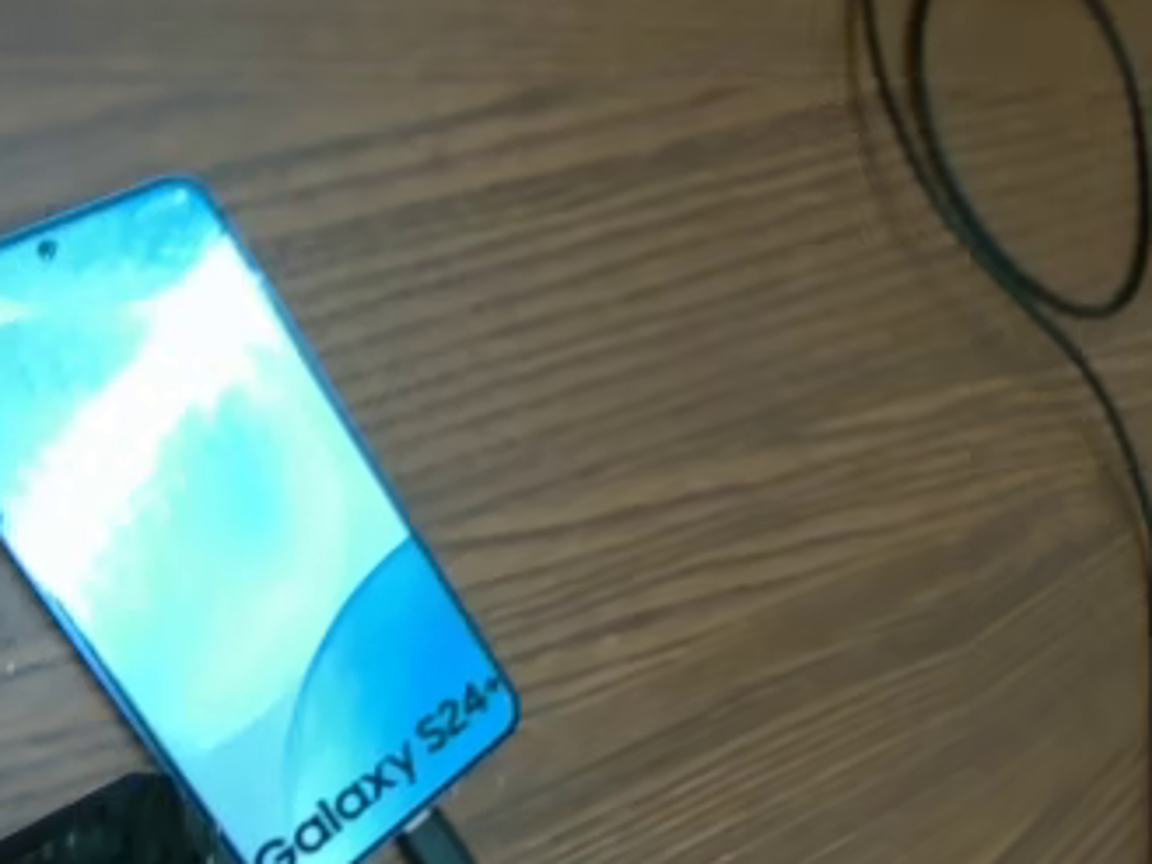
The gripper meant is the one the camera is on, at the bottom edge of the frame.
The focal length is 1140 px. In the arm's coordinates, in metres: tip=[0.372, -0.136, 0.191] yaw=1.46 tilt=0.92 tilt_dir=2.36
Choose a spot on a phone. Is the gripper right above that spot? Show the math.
Phone: at (89, 355)
Where the gripper would land: (165, 733)
Offset right in the image ≈ -0.024 m
Offset up in the image ≈ 0.080 m
Image right, in the arm's axes = (cos(yaw), sin(yaw)) = (cos(1.46), sin(1.46)) = (0.111, 0.994)
Image up, in the arm's axes = (-sin(yaw), cos(yaw)) = (-0.994, 0.111)
Move = offset right * image right + offset up * image up = -0.024 * (0.111, 0.994) + 0.080 * (-0.994, 0.111) = (-0.082, -0.015) m
Goal = tip + move = (0.372, -0.136) + (-0.082, -0.015) = (0.290, -0.151) m
Distance to move = sqrt((-0.082)^2 + (-0.015)^2) = 0.083 m
Lined up (within 0.02 m)? 0.083 >= 0.02, so no
